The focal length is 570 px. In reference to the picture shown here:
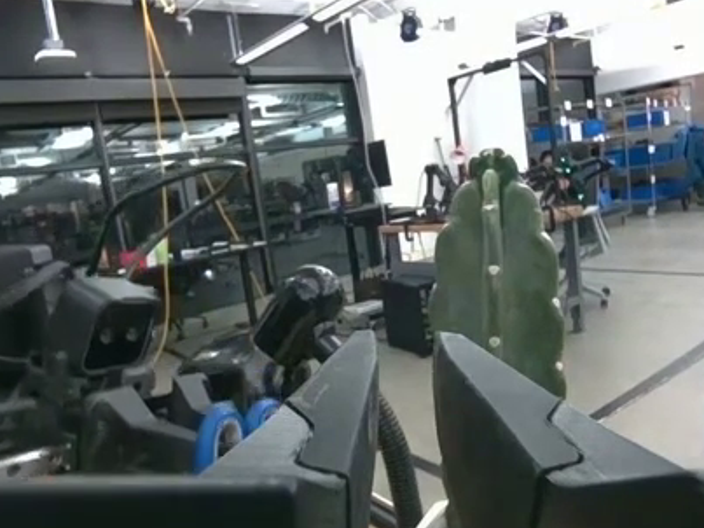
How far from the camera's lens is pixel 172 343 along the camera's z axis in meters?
4.739

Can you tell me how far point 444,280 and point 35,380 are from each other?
234mm

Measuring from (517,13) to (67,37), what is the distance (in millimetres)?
3826

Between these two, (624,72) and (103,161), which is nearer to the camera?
(103,161)

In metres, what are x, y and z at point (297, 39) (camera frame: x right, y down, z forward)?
(-0.514, -2.136, 5.417)

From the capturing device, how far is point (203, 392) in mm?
327

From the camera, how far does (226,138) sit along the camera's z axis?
16.861 feet

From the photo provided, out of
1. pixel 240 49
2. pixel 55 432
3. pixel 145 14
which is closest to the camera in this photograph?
pixel 55 432

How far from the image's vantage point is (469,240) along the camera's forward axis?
0.936ft

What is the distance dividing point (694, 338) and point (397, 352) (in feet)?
6.024

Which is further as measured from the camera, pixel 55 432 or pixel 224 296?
pixel 224 296

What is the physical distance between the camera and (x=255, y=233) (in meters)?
5.143

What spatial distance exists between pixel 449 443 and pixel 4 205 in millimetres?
5071

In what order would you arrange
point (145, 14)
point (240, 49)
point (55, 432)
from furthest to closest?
1. point (240, 49)
2. point (145, 14)
3. point (55, 432)

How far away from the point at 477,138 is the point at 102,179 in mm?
3144

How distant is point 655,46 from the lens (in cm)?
511.8

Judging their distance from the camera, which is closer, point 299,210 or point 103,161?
point 103,161

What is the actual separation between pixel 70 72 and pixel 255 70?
154.6cm

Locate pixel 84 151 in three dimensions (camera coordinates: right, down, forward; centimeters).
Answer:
(-216.7, -91.4, 462.8)

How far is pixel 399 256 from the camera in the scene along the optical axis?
435.8cm

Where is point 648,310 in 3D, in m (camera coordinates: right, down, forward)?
(2.086, 0.325, 3.948)

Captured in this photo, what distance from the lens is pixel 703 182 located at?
16.914ft

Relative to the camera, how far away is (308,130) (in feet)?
17.963
